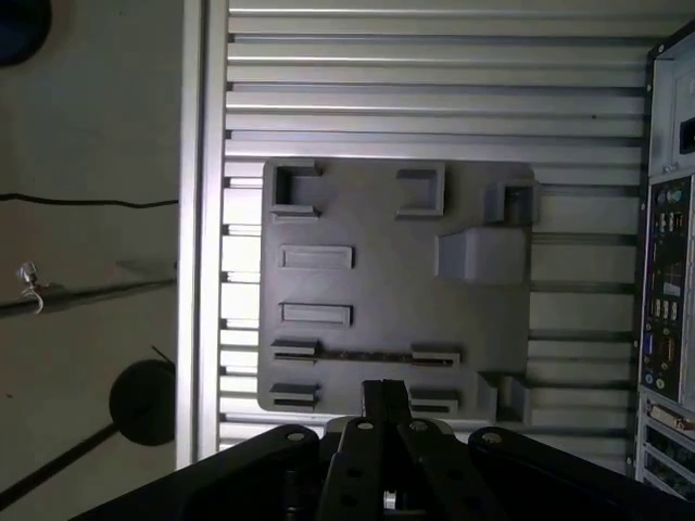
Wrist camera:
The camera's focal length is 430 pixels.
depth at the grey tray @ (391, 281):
344 mm
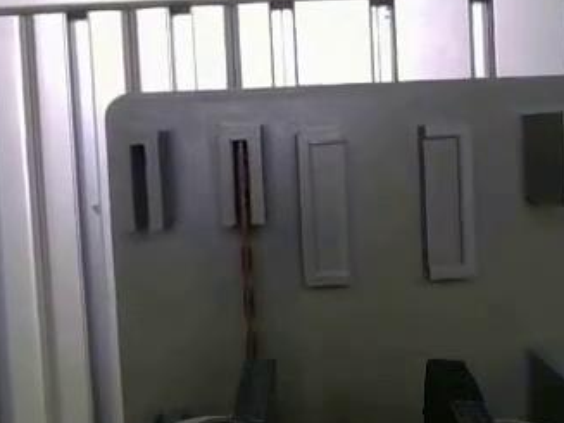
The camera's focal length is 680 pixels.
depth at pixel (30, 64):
264 mm
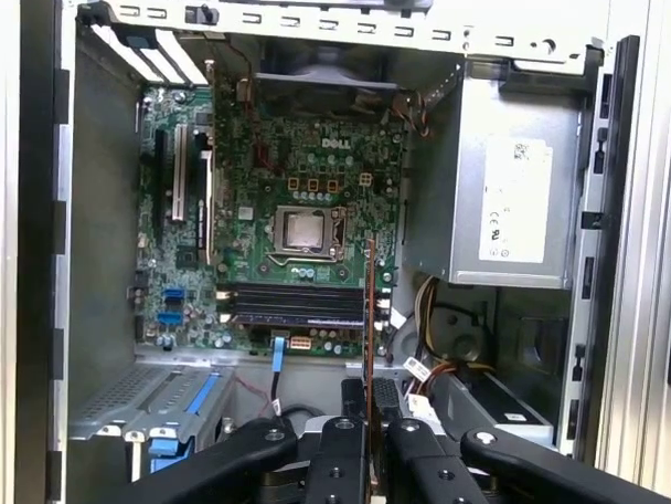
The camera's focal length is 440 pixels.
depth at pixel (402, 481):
104 mm
